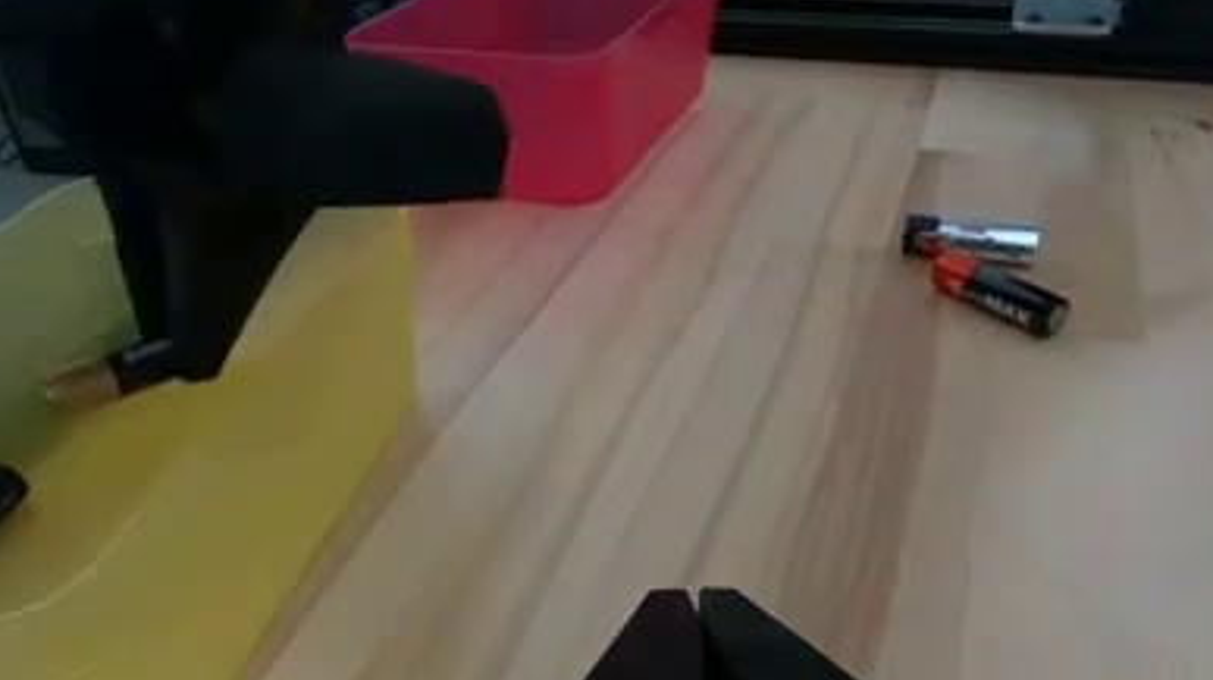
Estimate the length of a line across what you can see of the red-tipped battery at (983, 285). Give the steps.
Physical span ≈ 5.0 cm
Opposite edges: (935, 262), (1059, 322)
Span in the image = √((1059 - 935)² + (322 - 262)²) = 138 px
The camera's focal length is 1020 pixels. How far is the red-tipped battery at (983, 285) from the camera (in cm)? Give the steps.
Distance = focal length × physical span / span in the image = 1020 × 5.0 / 138 = 37.0 cm
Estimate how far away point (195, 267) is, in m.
0.27
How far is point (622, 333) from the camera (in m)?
0.36
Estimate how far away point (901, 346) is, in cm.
34.8
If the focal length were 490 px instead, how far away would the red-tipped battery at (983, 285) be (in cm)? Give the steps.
Distance = focal length × physical span / span in the image = 490 × 5.0 / 138 = 17.8 cm
